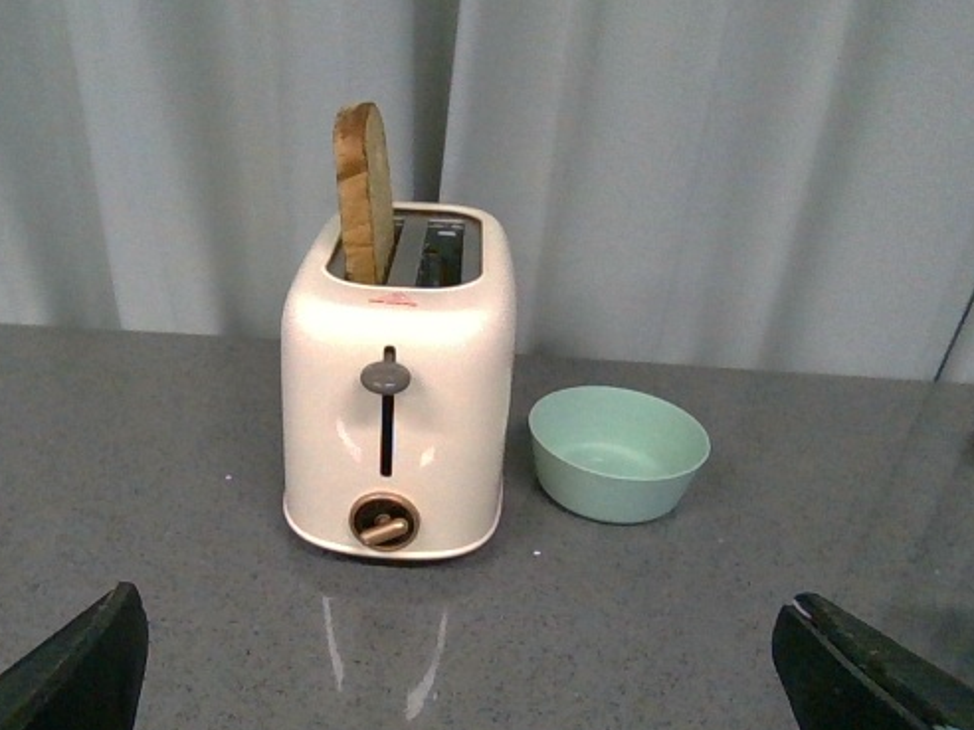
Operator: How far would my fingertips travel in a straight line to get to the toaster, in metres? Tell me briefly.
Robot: Estimated at 0.290 m.
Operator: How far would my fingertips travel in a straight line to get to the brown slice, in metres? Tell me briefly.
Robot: Estimated at 0.370 m.
